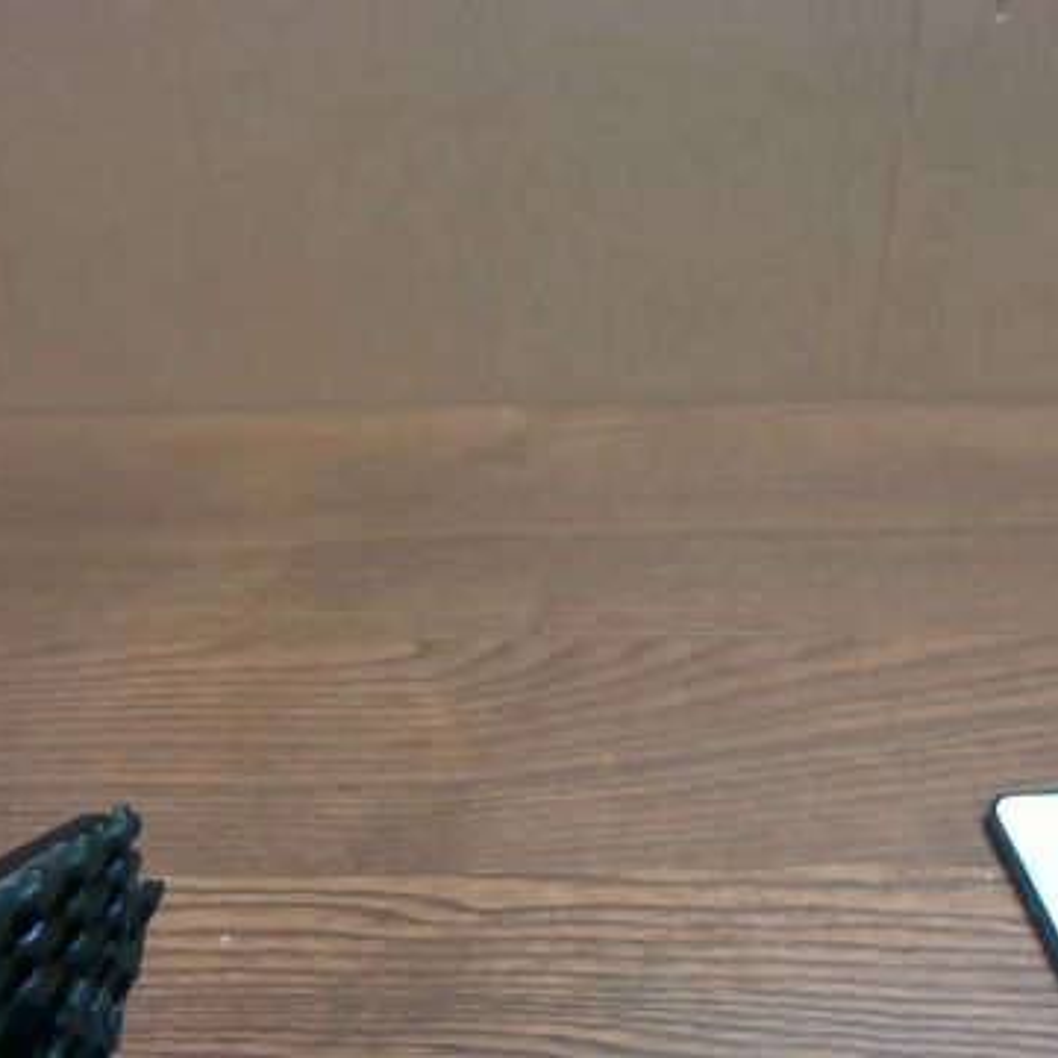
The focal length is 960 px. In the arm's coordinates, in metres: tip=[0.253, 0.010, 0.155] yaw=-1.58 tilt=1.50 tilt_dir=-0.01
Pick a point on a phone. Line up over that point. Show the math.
Phone: at (1056, 827)
Going straight down, the gripper lands: below the image
Gap right in the image ≈ 0.147 m
Gap up in the image ≈ 0.151 m
Image right, in the arm's axes = (cos(yaw), sin(yaw)) = (cos(-1.58), sin(-1.58)) = (-0.009, -1.000)
Image up, in the arm's axes = (-sin(yaw), cos(yaw)) = (1.000, -0.009)
Move = gap right · image right + gap up · image up = 0.147 · (-0.009, -1.000) + 0.151 · (1.000, -0.009) = (0.150, -0.148) m
Target = tip + move = (0.253, 0.010) + (0.150, -0.148) = (0.403, -0.138) m
Length of the move = √(0.150² + (-0.148)²) = 0.211 m
Lined up already (within 0.02 m)? 0.211 ≥ 0.02, so no
